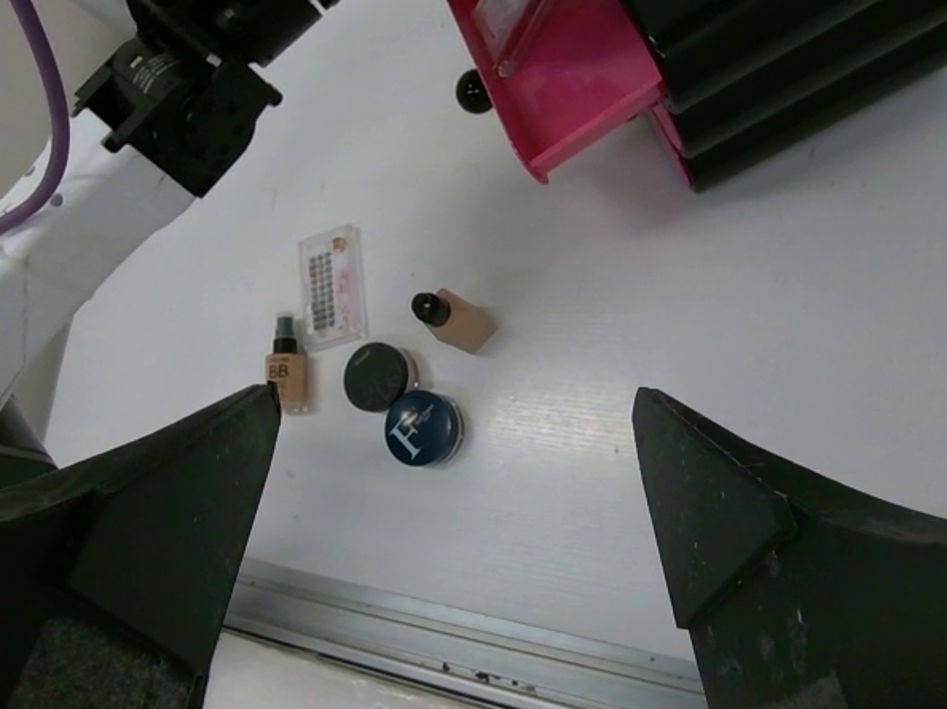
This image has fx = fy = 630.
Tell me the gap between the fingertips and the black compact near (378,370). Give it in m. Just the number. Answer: 0.407
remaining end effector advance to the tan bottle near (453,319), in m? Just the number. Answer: 0.232
